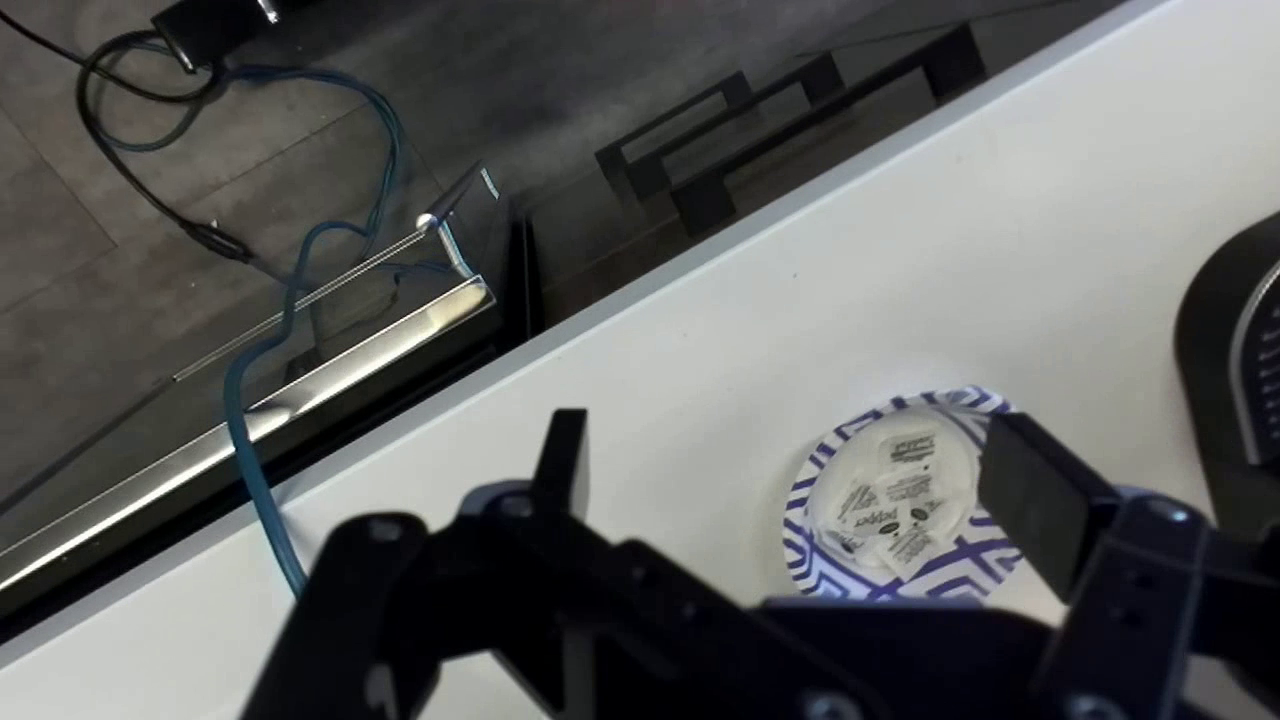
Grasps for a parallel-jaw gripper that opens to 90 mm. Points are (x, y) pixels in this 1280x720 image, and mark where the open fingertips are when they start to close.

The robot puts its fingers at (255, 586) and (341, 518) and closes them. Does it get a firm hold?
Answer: Yes

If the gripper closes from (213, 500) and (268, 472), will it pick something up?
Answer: No

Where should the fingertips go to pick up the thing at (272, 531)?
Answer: [[260, 553], [311, 524]]

